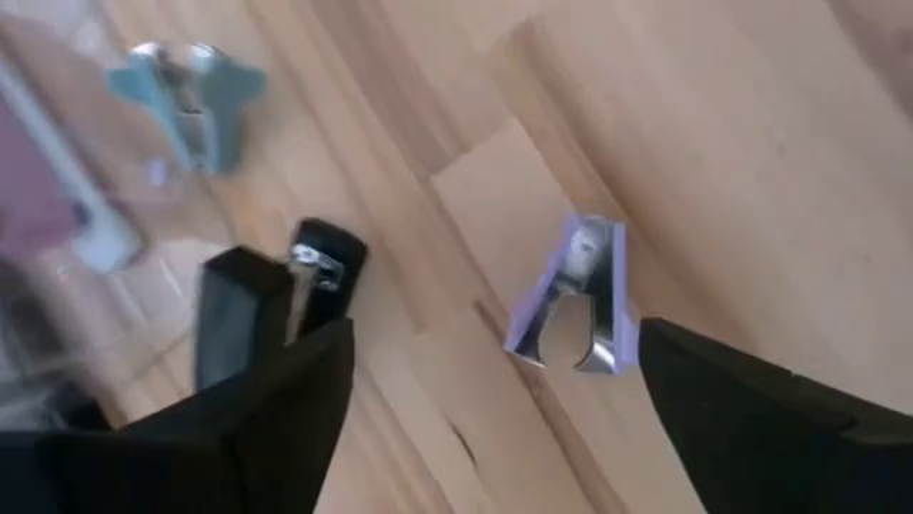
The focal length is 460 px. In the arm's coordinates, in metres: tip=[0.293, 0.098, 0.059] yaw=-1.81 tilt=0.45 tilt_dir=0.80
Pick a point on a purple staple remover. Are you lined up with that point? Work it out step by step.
Purple staple remover: pixel (588, 264)
Spot straight below the gripper: (552, 297)
Error right in the image: about 0.011 m
Error up in the image: about 0.012 m
Image right, in the arm's axes = (cos(yaw), sin(yaw)) = (cos(-1.81), sin(-1.81)) = (-0.237, -0.972)
Image up, in the arm's axes = (-sin(yaw), cos(yaw)) = (0.972, -0.237)
Move = error right * image right + error up * image up = 0.011 * (-0.237, -0.972) + 0.012 * (0.972, -0.237) = (0.009, -0.014) m
New position = tip + move = (0.293, 0.098) + (0.009, -0.014) = (0.302, 0.084) m
Length of the move = sqrt(0.009^2 + (-0.014)^2) = 0.017 m
Lined up (within 0.02 m)? 0.017 < 0.02, so yes
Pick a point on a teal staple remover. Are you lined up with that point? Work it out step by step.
Teal staple remover: pixel (217, 83)
Spot straight below the gripper: (552, 297)
Error right in the image: about -0.135 m
Error up in the image: about 0.082 m
Image right, in the arm's axes = (cos(yaw), sin(yaw)) = (cos(-1.81), sin(-1.81)) = (-0.237, -0.972)
Image up, in the arm's axes = (-sin(yaw), cos(yaw)) = (0.972, -0.237)
Move = error right * image right + error up * image up = -0.135 * (-0.237, -0.972) + 0.082 * (0.972, -0.237) = (0.112, 0.112) m
New position = tip + move = (0.293, 0.098) + (0.112, 0.112) = (0.405, 0.210) m
Length of the move = sqrt(0.112^2 + 0.112^2) = 0.158 m
Lined up (within 0.02 m)? 0.158 >= 0.02, so no
